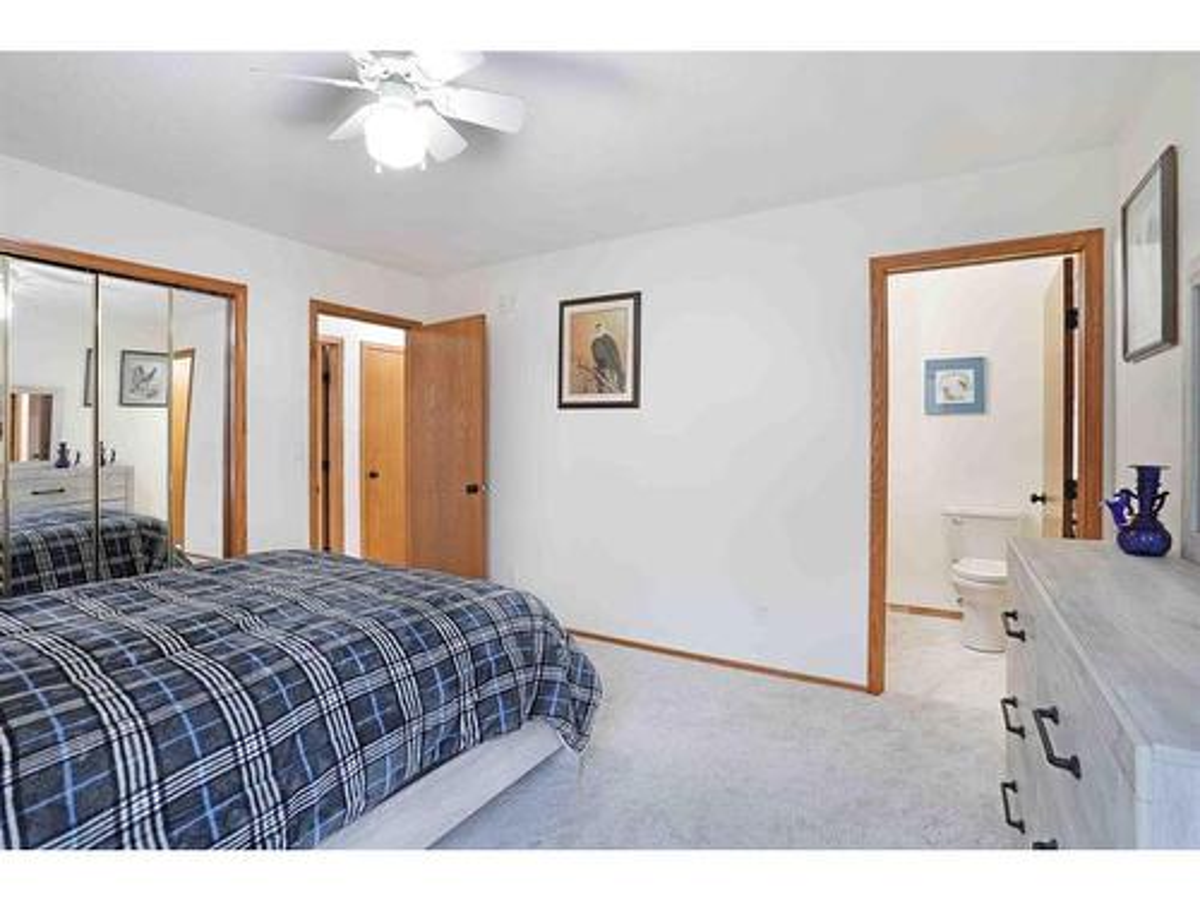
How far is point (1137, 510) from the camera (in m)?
1.507
